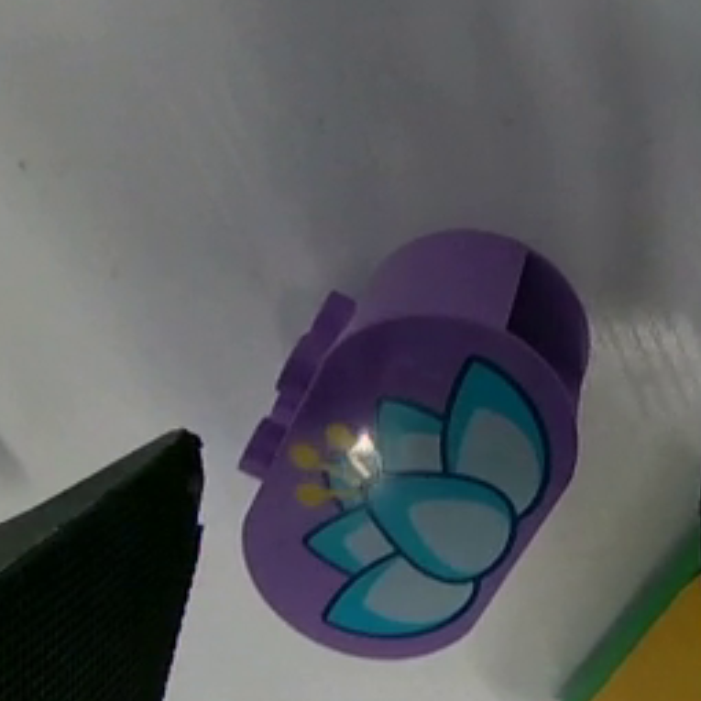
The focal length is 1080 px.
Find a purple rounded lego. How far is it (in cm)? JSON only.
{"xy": [413, 454], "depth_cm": 15.0}
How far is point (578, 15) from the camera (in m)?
0.152
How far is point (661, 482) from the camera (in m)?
0.184
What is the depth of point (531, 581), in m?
0.197
